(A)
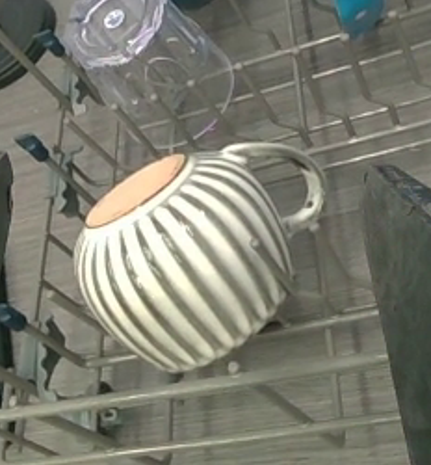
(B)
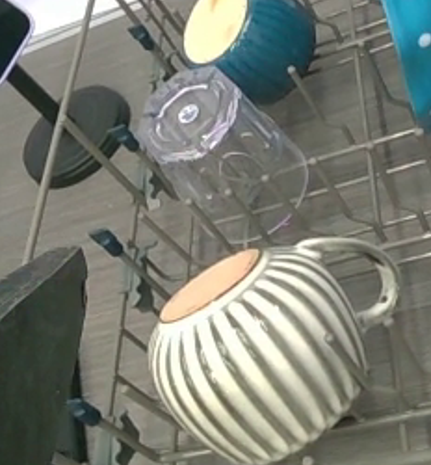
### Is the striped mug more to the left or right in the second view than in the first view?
Right.

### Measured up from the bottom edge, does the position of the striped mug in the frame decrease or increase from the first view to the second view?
Decrease.

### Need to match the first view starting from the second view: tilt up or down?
Down.

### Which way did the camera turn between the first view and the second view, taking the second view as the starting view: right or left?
Right.

